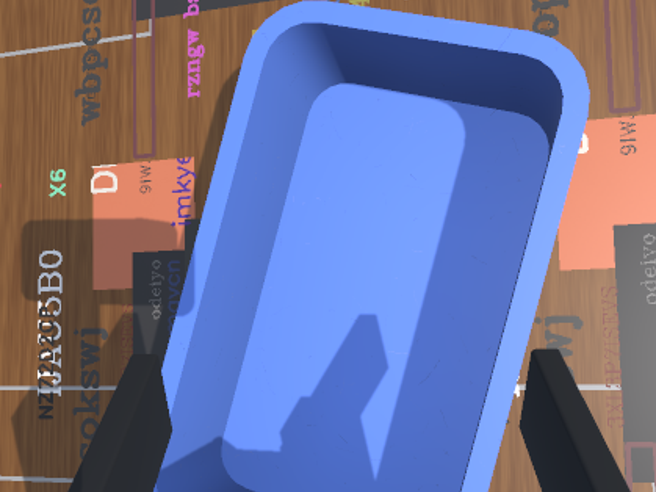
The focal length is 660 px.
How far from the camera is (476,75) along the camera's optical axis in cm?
17.8

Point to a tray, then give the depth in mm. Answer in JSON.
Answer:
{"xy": [364, 301], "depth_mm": 202}

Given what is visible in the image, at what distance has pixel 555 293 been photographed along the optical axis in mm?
191

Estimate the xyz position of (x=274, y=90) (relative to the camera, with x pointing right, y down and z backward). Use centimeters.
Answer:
(-1.5, -4.3, -18.5)

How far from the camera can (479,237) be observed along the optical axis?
196 millimetres

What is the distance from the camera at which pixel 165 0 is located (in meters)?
0.237

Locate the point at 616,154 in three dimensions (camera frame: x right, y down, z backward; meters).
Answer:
(0.084, -0.026, -0.192)

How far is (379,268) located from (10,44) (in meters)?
0.164

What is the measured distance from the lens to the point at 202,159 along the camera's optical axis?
225 millimetres

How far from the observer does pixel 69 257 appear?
0.233 meters

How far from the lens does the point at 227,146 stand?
17.4 cm

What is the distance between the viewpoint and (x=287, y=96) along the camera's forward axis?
194mm
